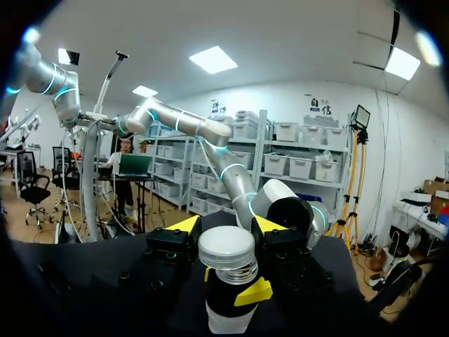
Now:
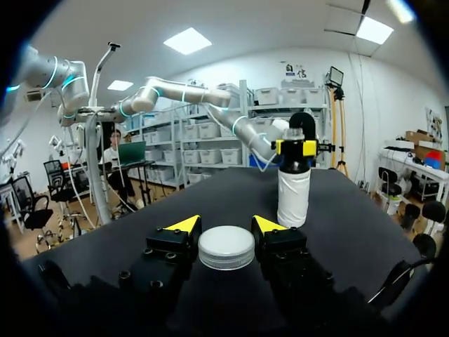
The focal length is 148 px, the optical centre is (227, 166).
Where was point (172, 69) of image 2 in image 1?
[197, 86]
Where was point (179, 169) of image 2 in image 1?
[185, 189]
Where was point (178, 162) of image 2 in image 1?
[185, 182]
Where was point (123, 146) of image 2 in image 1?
[126, 157]
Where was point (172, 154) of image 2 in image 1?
[181, 172]
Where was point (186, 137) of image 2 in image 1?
[198, 159]
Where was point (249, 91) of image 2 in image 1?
[269, 123]
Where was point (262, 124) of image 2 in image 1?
[276, 162]
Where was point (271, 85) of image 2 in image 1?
[293, 119]
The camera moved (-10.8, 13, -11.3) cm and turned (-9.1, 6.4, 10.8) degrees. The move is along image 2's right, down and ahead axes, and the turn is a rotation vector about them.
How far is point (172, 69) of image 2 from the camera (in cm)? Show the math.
Match in image 1: (197, 86)
Lens distortion: too large to triangulate
Estimated depth ≈ 264.5 cm
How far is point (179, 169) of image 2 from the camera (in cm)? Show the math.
Match in image 1: (185, 189)
Lens distortion: small
With the camera's turn undone = (185, 189) rotated by (9.1, -6.4, -10.8) degrees = (170, 175)
Disparity in x = 170 - 179 = -9 px, too small to triangulate
Estimated depth ≈ 276.6 cm
